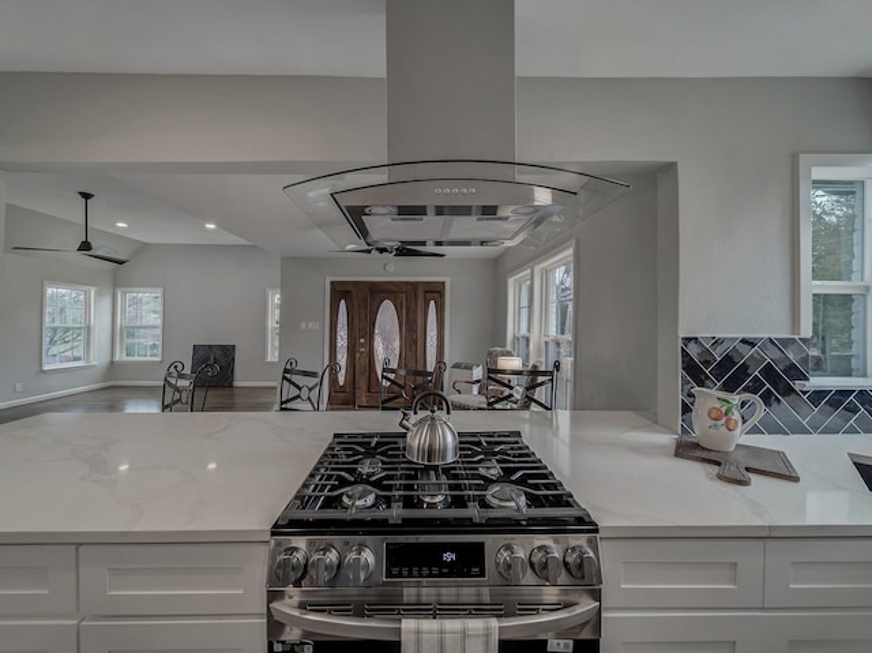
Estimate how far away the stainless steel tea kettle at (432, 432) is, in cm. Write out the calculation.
Edges: (428, 390), (428, 466)
True span ≈ 23.1 cm
Apparent span = 466 − 390 = 76 px
Focal length ≈ 410 px
Depth = focal length × true span ÷ apparent span = 410 × 23.1 ÷ 76 = 124.6 cm
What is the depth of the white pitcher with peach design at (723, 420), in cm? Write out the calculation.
Edges: (692, 411), (764, 411)
True span ≈ 26.0 cm
Apparent span = 764 − 692 = 72 px
Depth = focal length × true span ÷ apparent span = 410 × 26.0 ÷ 72 = 148.1 cm
